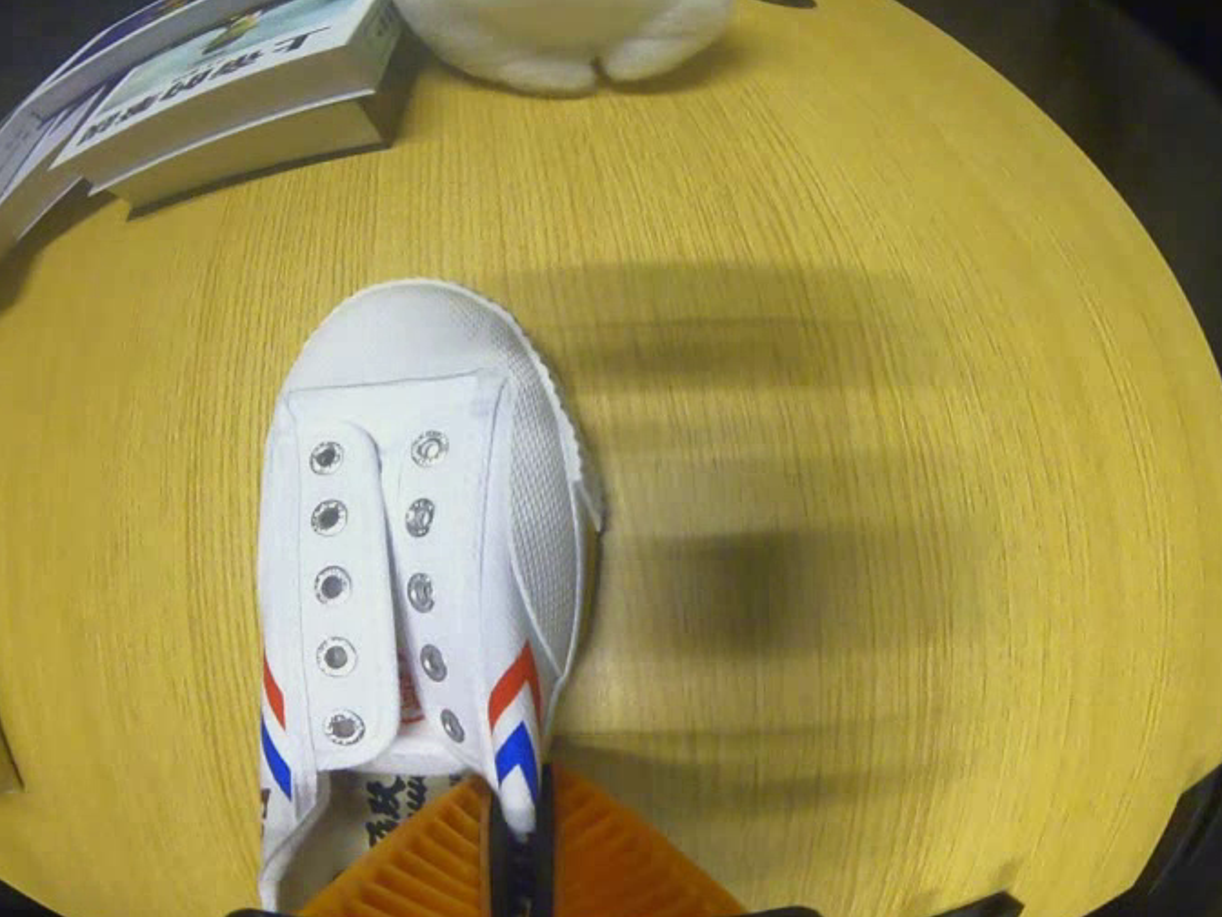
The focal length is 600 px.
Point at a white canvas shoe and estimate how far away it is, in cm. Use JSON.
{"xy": [430, 519], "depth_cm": 13.5}
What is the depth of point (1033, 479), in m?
0.152
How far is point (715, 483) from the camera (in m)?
0.173
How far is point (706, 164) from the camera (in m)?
0.180
